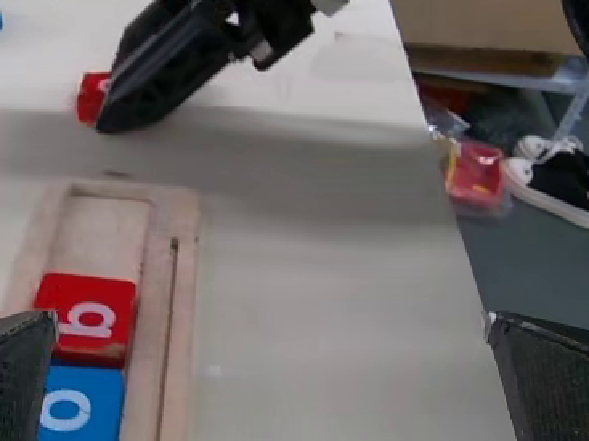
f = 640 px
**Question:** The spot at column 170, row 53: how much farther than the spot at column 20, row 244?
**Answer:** 4.3 cm, approximately.

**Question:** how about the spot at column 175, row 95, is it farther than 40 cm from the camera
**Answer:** No

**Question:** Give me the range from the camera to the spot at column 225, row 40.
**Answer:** About 26.4 cm from the camera.

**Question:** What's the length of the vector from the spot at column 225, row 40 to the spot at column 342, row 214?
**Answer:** 8.5 cm

